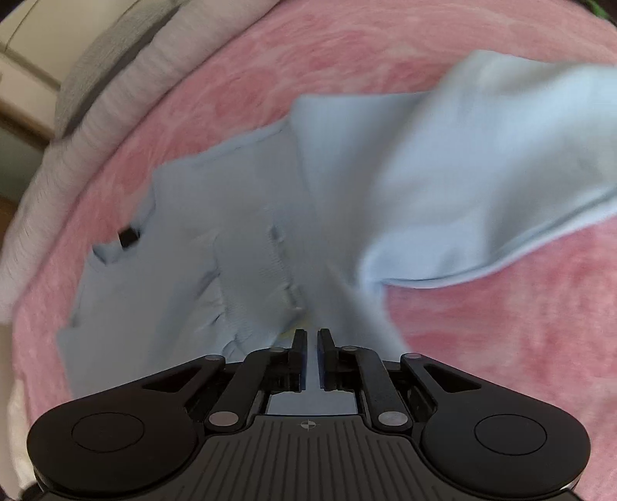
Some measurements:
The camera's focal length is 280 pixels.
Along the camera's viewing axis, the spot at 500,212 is 15 cm out.
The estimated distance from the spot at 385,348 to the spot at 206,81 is 43 cm.
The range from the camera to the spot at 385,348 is 15 cm.
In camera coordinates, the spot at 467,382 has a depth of 7 cm.
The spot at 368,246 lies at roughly 17 cm from the camera.
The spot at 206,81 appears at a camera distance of 36 cm.
